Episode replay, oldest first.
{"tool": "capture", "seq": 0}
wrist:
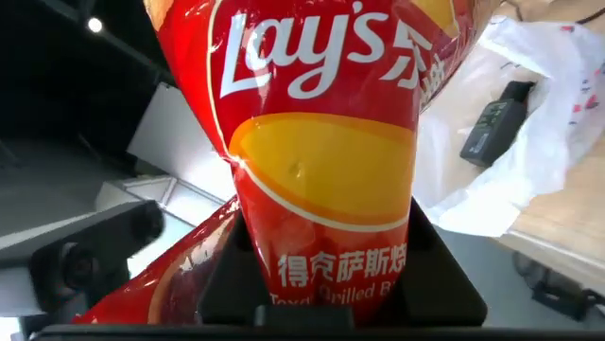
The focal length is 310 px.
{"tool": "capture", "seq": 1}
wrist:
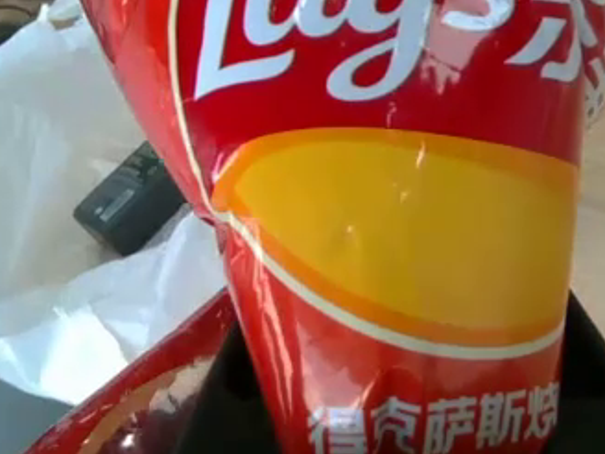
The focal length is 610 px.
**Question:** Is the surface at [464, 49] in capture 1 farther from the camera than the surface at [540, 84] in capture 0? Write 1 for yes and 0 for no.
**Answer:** 0

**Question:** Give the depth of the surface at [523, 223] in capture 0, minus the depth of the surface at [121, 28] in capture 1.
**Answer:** 24.4 cm.

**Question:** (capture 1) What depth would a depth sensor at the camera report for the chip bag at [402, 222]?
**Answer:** 6.2 cm.

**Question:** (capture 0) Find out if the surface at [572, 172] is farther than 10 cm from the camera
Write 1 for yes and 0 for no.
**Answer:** 1

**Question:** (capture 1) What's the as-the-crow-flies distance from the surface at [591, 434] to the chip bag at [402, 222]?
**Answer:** 3.9 cm.

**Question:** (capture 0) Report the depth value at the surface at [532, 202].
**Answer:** 32.0 cm.

